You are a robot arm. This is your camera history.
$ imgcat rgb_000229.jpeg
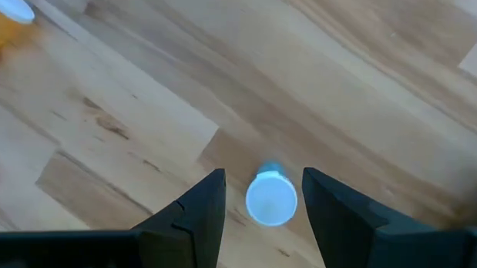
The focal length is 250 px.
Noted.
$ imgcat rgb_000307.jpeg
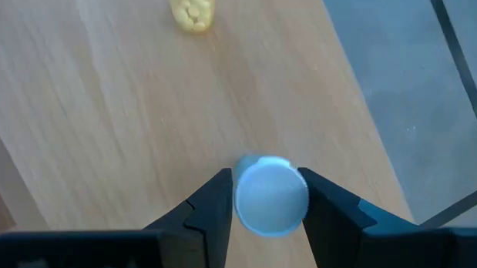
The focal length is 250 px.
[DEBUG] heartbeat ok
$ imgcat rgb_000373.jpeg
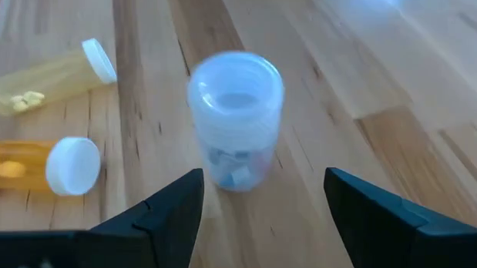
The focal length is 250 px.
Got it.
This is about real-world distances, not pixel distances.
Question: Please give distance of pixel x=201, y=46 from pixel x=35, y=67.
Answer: 10.2 centimeters.

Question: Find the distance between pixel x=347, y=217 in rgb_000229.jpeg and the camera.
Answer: 7.0 centimeters.

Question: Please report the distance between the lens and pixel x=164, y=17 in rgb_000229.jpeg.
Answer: 19.5 centimeters.

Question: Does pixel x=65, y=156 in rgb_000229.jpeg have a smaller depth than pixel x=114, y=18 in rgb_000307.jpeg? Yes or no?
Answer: No.

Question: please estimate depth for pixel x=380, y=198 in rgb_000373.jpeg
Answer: 7.5 centimeters.

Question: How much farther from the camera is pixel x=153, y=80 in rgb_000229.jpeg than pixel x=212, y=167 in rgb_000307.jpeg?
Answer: 5.5 centimeters.

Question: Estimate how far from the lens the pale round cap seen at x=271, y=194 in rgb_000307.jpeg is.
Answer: 8.6 centimeters.

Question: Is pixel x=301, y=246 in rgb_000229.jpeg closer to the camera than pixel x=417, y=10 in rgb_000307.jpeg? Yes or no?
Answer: Yes.

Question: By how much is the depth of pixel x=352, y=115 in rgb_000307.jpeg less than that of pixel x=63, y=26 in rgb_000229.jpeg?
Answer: 4.9 centimeters.

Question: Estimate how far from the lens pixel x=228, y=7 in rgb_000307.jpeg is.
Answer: 14.4 centimeters.

